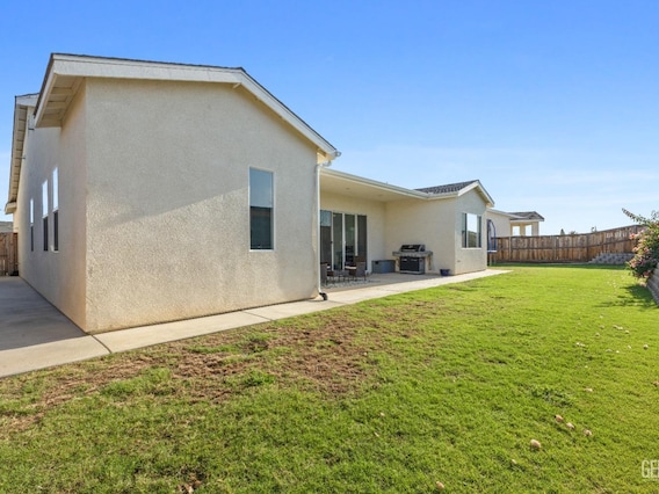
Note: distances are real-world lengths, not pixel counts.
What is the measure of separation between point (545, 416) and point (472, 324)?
3005 mm

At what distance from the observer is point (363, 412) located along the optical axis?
302 cm

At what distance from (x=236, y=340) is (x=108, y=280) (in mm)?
2417

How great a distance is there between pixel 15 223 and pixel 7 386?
22929mm

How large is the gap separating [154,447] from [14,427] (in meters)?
1.25

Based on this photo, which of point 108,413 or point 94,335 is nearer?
point 108,413

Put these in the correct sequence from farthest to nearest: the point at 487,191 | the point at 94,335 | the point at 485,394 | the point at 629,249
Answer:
the point at 629,249 > the point at 487,191 > the point at 94,335 > the point at 485,394

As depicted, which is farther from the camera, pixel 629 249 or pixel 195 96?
pixel 629 249

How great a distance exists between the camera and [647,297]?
872cm

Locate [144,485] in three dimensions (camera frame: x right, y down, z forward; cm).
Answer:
(-117, 151, 206)

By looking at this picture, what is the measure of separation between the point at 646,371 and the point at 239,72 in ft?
26.3

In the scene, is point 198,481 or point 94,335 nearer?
point 198,481

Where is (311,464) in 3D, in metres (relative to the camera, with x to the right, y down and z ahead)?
(-0.13, 1.53, 2.34)

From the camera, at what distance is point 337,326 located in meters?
5.75

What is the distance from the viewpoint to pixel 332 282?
1216cm

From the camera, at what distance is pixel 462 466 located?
2.37m

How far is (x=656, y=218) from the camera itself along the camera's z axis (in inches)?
469

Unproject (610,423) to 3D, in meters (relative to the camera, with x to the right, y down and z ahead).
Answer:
(2.40, 1.51, 2.96)

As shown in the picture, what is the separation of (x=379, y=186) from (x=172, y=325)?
29.9ft

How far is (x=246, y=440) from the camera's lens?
2554mm

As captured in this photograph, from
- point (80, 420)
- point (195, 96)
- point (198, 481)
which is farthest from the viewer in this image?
point (195, 96)

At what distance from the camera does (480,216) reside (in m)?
17.6

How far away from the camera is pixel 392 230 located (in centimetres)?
1682
